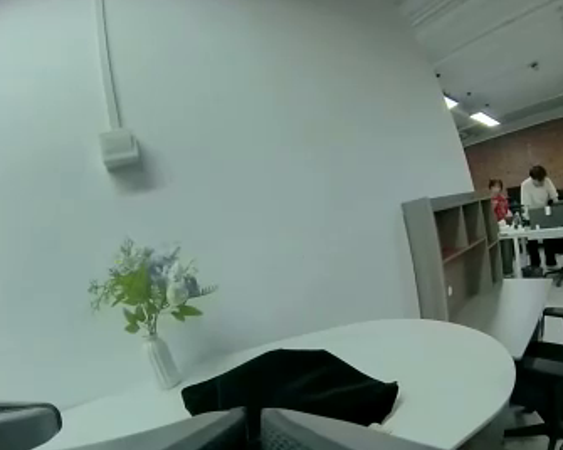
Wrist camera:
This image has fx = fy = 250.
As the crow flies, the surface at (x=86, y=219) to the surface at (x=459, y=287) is 65.0in.
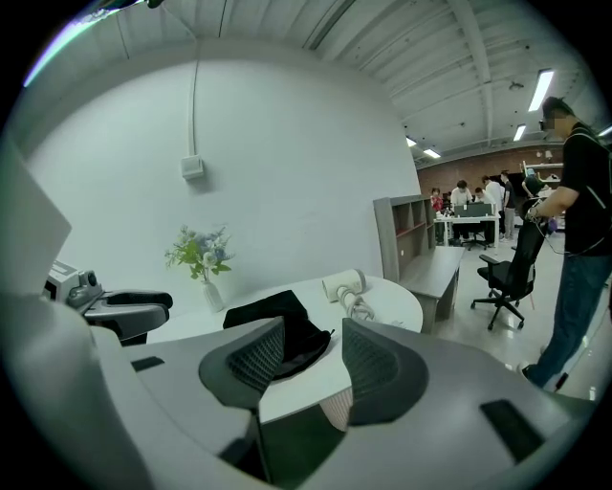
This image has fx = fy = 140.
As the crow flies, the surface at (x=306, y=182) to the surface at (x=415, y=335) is 30.4in.
